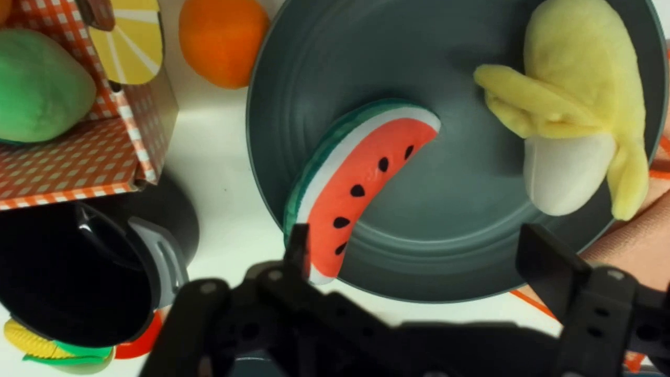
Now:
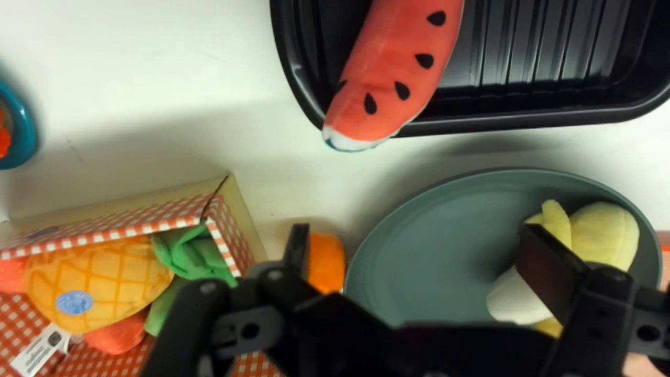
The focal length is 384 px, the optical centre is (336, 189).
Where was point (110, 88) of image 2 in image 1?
out of view
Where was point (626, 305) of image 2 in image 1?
on the gripper
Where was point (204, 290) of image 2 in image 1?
on the gripper
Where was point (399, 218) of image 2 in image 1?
out of view
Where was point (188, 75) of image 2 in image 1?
out of view
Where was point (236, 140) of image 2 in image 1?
out of view
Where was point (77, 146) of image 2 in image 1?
out of view
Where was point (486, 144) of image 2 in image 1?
out of view
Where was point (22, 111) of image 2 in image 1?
out of view
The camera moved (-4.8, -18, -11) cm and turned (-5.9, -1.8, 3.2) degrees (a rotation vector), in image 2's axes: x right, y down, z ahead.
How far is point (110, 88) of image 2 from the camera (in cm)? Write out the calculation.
Match in image 1: out of view, so can't triangulate
Estimated depth ≈ 27.9 cm
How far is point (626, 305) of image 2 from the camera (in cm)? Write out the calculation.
Match in image 1: it moves with the camera, so can't triangulate
Estimated depth ≈ 9.4 cm
